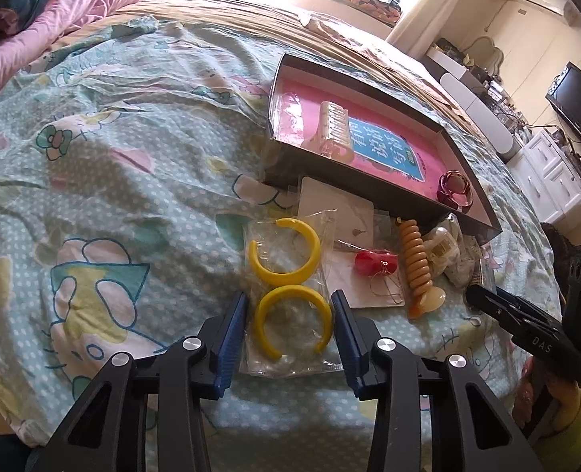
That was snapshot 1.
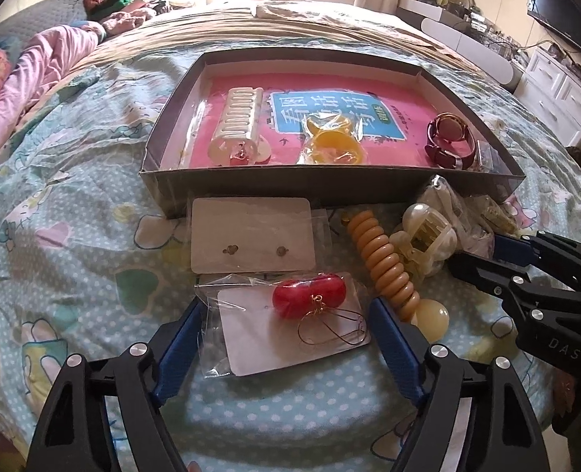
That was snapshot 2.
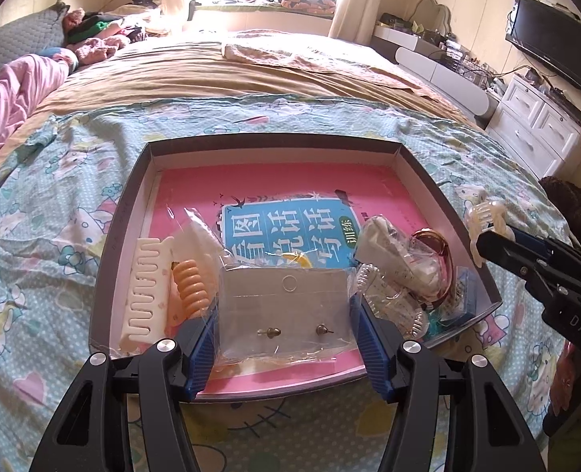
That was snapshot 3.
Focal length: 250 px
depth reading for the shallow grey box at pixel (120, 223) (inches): 6
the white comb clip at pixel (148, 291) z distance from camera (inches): 5
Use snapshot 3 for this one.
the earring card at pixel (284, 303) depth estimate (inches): 4
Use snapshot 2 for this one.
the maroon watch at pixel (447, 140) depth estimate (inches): 8
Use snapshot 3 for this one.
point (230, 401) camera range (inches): 4
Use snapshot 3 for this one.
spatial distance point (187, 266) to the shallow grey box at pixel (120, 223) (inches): 3
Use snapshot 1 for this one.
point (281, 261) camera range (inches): 5
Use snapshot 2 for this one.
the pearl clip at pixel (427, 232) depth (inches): 4
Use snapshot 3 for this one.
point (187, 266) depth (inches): 6
